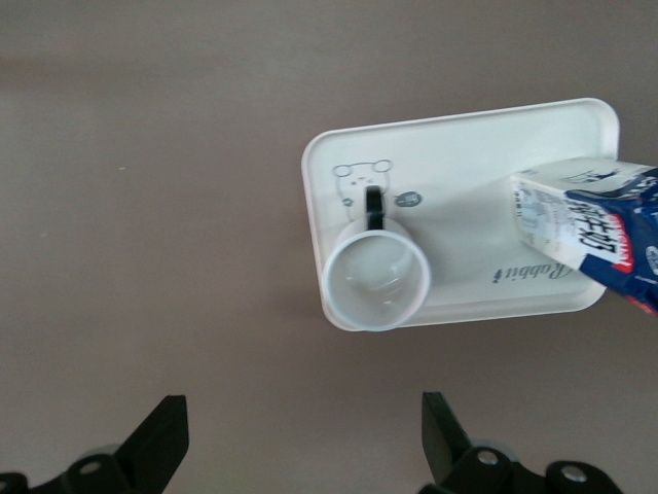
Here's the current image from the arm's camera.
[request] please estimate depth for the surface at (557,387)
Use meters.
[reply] About 0.466 m.
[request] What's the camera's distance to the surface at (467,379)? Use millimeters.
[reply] About 471 mm.
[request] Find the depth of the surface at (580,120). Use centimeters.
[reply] About 38.3 cm.
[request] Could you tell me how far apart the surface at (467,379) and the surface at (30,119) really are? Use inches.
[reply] About 22.1 in.
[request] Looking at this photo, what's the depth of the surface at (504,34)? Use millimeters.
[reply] About 367 mm.
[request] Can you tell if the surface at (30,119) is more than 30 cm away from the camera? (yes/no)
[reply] Yes.
